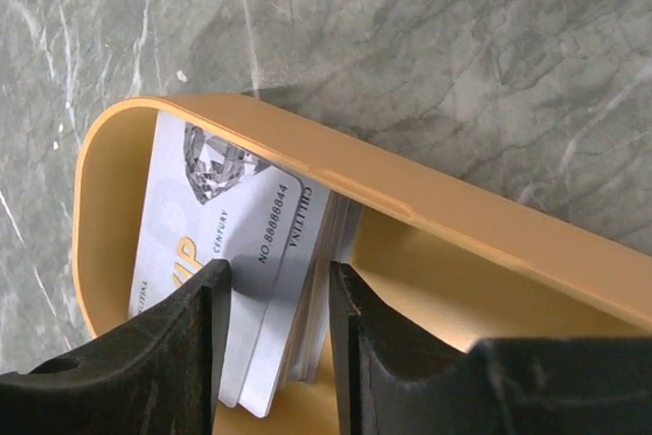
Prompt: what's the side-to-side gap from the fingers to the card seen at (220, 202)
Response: 1.7 centimeters left

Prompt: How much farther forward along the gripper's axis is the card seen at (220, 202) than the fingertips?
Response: About 1.4 centimeters

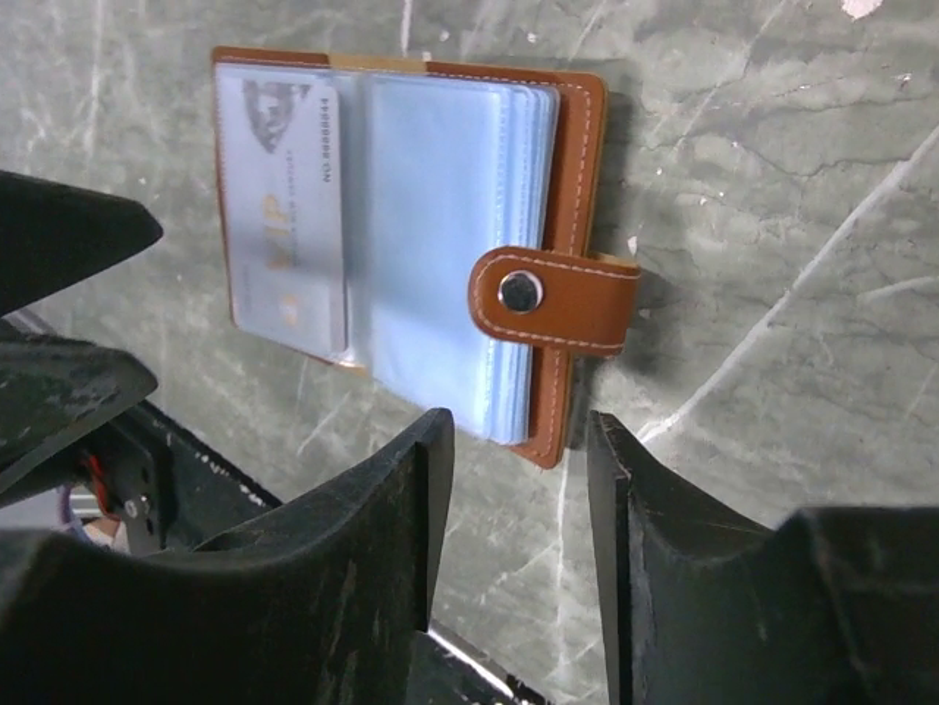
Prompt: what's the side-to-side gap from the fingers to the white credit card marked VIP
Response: 8.1 centimeters left

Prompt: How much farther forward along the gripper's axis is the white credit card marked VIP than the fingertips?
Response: About 9.8 centimeters

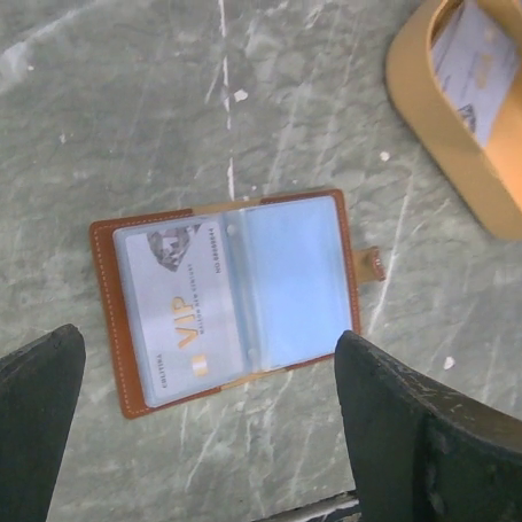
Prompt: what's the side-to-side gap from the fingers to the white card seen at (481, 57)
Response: 17.4 centimeters right

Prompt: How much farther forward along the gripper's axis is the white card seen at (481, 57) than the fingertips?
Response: About 24.5 centimeters

